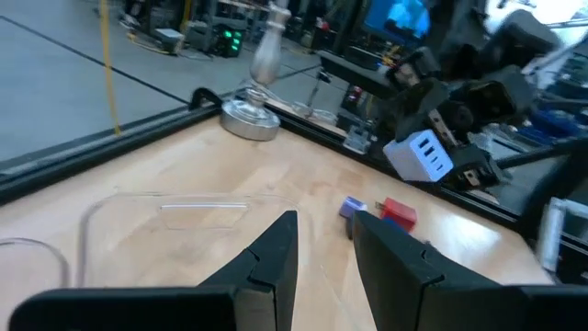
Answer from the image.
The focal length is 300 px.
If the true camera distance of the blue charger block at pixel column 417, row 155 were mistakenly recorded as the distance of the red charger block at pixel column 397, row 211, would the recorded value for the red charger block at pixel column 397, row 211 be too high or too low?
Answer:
too low
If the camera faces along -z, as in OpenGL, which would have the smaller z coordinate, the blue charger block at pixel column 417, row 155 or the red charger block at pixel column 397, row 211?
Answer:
the red charger block
